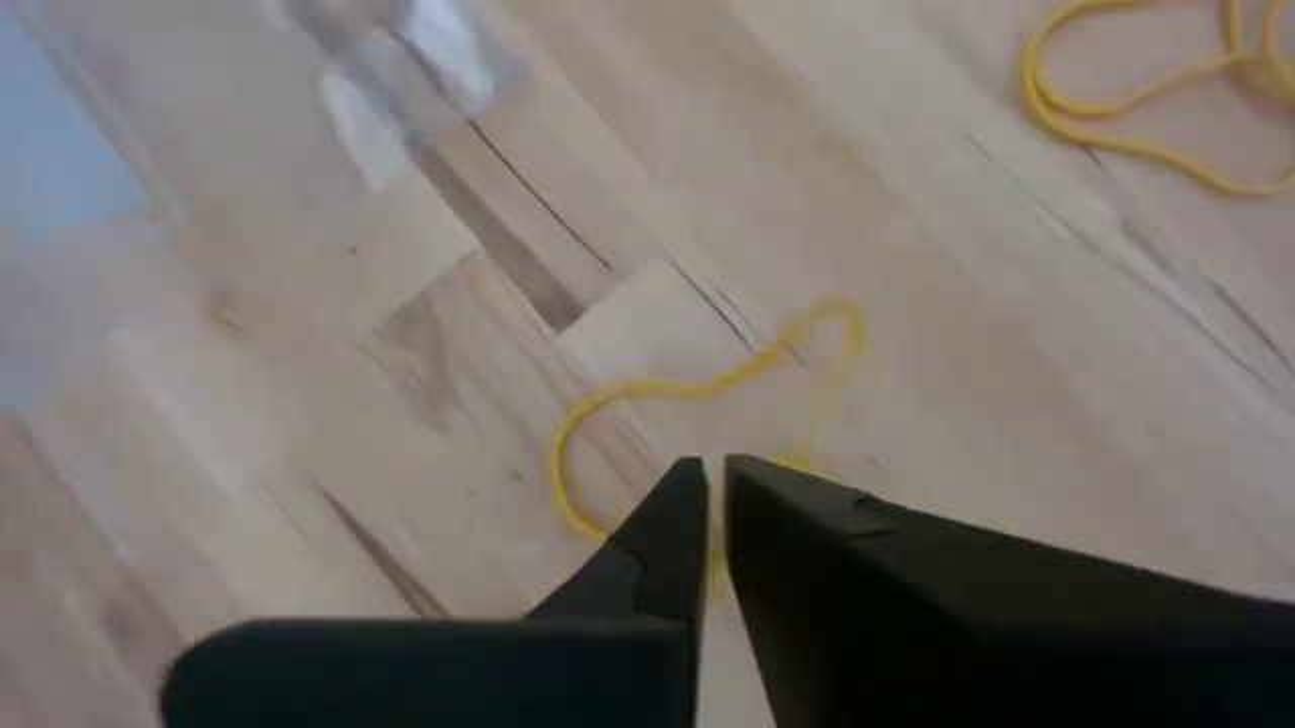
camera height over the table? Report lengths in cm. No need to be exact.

16cm.

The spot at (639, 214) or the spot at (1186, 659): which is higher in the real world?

The spot at (1186, 659).

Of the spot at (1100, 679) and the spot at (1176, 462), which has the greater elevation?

The spot at (1100, 679).

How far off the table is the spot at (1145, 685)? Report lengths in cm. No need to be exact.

12cm.

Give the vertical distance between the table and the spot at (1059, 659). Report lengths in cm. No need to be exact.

12cm.

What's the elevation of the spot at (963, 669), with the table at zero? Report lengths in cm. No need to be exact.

11cm.

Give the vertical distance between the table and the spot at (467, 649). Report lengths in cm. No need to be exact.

13cm.

